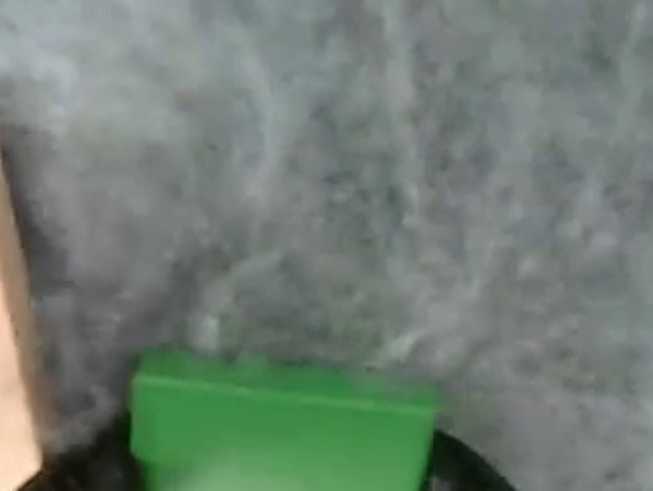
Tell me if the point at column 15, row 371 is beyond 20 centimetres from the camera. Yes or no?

No.

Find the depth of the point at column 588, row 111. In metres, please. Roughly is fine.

Roughly 0.10 metres from the viewpoint.

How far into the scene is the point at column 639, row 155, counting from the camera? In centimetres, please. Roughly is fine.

Depth: 10 centimetres.

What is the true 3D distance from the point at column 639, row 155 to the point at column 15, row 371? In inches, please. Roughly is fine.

About 3 inches, straight-line.

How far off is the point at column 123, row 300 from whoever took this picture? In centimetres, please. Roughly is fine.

Depth: 11 centimetres.

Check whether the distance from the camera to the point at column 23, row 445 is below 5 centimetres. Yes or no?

No.

